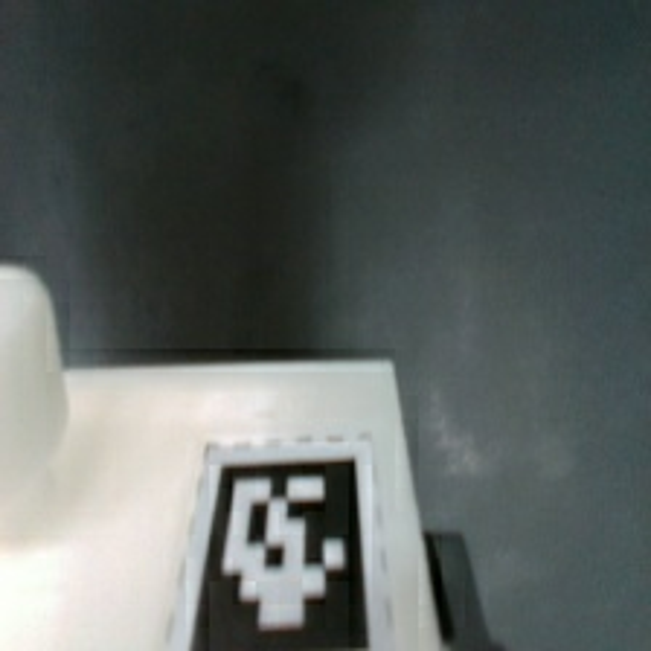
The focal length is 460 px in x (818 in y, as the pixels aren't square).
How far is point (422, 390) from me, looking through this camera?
143 millimetres
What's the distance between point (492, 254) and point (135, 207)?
102 millimetres
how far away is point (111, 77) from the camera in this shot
122 millimetres
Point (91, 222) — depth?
131 millimetres
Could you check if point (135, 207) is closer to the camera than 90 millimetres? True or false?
False
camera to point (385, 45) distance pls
119 millimetres
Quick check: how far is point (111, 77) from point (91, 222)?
25 millimetres
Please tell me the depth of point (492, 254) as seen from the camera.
132 millimetres
